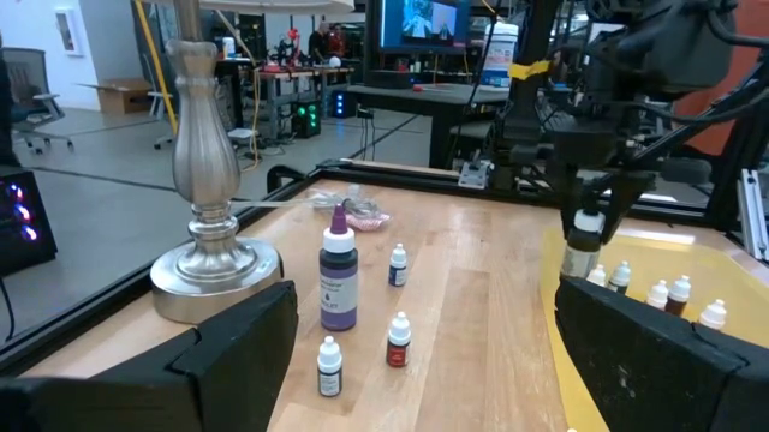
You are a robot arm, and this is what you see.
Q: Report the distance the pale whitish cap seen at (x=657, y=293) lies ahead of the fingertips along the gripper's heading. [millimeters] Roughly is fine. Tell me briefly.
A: I'd say 239 millimeters.
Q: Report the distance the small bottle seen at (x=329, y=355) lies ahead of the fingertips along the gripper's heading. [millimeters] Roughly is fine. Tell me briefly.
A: I'd say 135 millimeters.
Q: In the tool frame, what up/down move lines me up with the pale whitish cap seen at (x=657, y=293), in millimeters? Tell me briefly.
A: The gripper should go 144 millimeters down.
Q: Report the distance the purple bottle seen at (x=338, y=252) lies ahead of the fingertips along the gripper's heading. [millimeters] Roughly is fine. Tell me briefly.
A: I'd say 205 millimeters.
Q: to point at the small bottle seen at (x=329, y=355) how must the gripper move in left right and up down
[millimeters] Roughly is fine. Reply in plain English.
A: Needs 53 millimeters to the left and 134 millimeters down to point at the small bottle seen at (x=329, y=355).
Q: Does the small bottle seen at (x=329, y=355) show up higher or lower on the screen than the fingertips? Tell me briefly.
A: The small bottle seen at (x=329, y=355) is lower in the photo.
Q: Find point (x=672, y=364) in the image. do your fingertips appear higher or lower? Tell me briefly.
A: The fingertips are higher in the image.
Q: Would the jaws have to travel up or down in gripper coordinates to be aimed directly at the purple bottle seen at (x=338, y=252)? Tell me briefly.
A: Go down.
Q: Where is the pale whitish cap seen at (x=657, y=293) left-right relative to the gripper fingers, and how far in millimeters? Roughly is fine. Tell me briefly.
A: 257 millimeters to the right or so.
